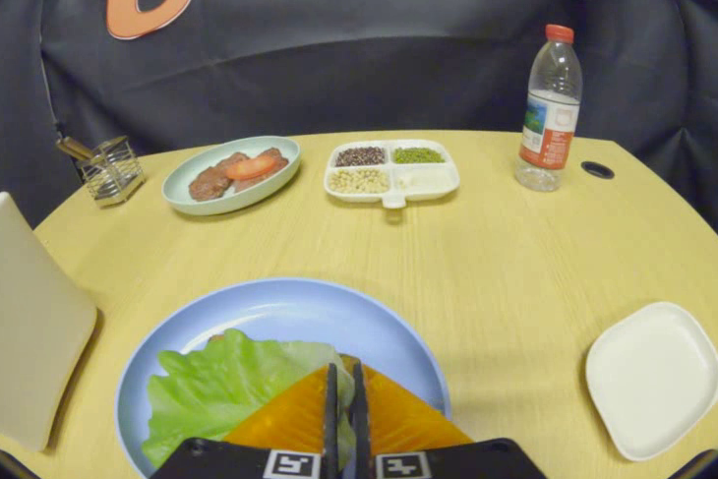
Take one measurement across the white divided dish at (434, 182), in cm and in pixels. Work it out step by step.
Physical size ≈ 16.7 cm
Opposite edges: (323, 177), (457, 171)
Size in the image = √((457 − 323)² + (177 − 171)²) = 134 px
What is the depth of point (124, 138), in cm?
41.8
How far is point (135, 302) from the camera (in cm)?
24.6
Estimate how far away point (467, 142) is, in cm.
49.7
